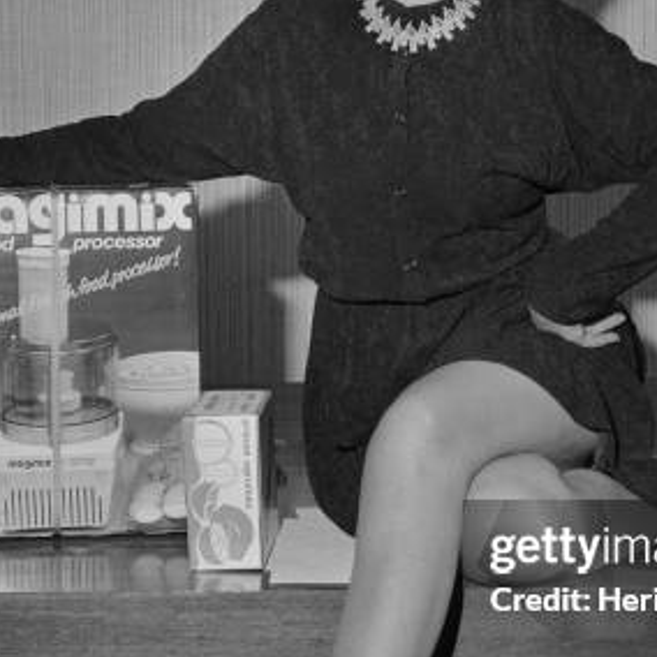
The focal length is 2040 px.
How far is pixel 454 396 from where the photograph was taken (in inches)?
79.4

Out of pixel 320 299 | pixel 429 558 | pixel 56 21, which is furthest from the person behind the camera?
pixel 56 21

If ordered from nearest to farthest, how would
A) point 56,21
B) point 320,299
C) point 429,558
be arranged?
1. point 429,558
2. point 320,299
3. point 56,21

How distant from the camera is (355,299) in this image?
7.52 ft

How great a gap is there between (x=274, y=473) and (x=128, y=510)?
0.17 meters

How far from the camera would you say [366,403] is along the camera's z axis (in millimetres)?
2271

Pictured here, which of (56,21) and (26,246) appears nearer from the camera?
(26,246)

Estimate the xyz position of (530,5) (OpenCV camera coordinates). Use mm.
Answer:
(224, -357, 2258)

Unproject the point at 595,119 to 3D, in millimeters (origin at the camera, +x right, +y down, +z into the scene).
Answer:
(293, -229, 2238)

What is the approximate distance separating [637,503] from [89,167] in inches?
30.0

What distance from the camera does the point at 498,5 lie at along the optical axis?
227 cm

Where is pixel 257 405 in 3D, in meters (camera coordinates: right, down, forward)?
(-0.07, 0.08, 2.11)

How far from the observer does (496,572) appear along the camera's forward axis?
2007 mm

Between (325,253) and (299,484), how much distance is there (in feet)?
1.00

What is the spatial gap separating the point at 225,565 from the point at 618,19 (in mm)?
1709

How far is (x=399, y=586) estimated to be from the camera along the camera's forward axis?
1.89 metres

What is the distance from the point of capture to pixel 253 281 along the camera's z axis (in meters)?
3.50

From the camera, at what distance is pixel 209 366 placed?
3477 millimetres

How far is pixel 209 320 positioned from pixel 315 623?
1549mm

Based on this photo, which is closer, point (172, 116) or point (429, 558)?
point (429, 558)

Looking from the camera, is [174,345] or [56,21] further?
[56,21]

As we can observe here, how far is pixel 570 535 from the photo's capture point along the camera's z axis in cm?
204

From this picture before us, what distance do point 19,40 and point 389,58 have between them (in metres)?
1.30
